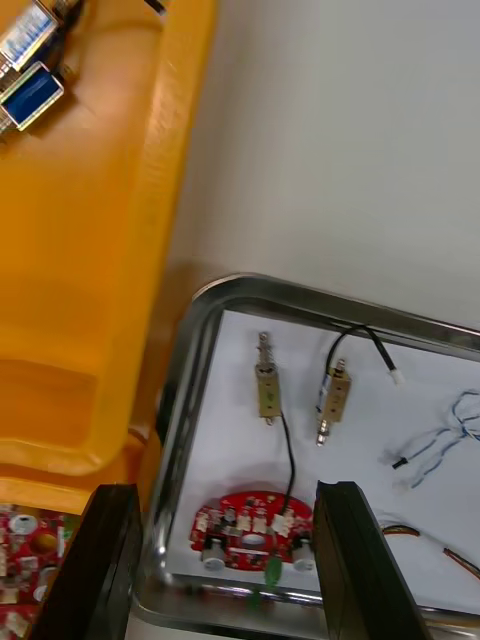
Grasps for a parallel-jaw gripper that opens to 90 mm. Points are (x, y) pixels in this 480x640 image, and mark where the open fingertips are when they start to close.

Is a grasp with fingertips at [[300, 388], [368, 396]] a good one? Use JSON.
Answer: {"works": true}

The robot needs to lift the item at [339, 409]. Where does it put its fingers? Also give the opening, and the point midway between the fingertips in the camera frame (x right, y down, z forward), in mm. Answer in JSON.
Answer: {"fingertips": [[304, 397], [361, 400]], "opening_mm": 38, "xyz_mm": [66, 57, 254]}

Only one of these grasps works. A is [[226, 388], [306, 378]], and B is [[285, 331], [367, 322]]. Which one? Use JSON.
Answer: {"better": "A", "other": "misses"}

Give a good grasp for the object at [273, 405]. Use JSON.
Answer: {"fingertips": [[238, 384], [294, 381]]}

